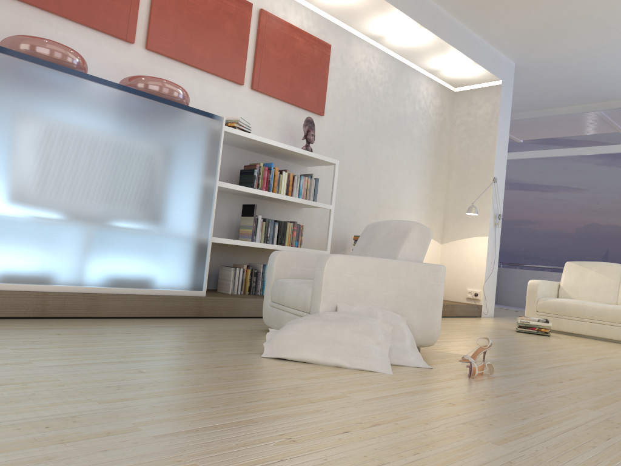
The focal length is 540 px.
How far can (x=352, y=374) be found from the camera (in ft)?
8.42

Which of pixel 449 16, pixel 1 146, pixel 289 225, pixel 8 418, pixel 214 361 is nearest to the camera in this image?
pixel 8 418

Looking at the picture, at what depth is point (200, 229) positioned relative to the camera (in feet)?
13.3

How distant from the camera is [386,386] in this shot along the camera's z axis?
2382 millimetres

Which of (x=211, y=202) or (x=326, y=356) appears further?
(x=211, y=202)

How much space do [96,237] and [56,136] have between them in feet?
2.21

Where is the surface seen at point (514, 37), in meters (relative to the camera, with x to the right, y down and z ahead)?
(2.57, -2.47, 6.78)

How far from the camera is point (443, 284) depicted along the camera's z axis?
11.2ft

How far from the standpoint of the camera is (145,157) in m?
3.73

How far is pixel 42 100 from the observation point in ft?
10.6

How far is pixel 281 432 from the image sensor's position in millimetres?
1607

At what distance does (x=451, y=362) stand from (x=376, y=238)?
968 mm

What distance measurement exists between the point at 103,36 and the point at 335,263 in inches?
106

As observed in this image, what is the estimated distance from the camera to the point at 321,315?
9.76 feet

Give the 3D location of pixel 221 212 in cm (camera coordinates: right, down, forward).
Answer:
(-83, -19, 501)

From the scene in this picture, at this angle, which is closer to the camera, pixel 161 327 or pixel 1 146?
pixel 1 146

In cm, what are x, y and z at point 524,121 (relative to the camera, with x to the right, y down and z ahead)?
(399, -207, 1001)

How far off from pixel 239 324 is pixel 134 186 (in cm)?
123

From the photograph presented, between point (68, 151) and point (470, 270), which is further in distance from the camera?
point (470, 270)

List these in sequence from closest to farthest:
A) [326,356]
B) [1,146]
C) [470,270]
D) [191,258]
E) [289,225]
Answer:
[326,356]
[1,146]
[191,258]
[289,225]
[470,270]

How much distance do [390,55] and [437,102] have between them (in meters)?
1.18

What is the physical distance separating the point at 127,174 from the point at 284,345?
170cm

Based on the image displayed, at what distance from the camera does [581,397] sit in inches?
102
